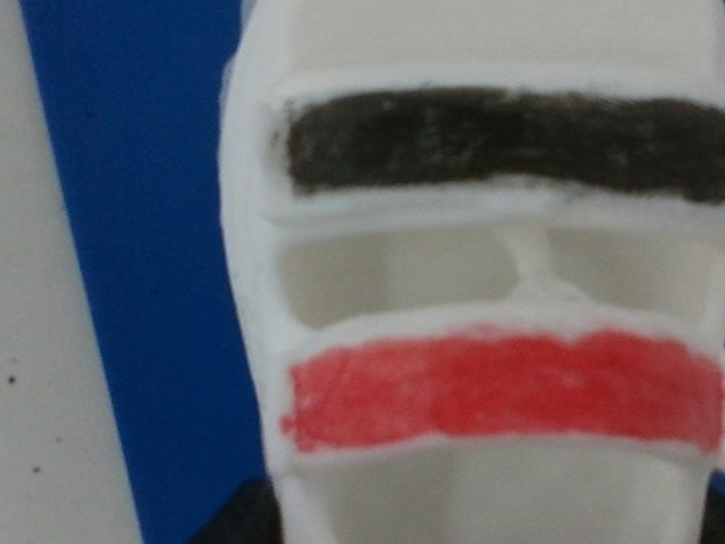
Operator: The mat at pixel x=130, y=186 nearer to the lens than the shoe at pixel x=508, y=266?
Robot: No.
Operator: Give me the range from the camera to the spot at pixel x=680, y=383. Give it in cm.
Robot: Around 8 cm.
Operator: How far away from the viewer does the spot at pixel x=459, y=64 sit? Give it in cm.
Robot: Roughly 9 cm from the viewpoint.
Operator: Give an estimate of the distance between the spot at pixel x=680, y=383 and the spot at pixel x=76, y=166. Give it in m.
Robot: Straight line: 0.08 m.
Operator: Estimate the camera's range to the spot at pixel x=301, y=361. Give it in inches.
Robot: The depth is 4 in.
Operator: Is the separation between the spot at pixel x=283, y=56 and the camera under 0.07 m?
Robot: No.
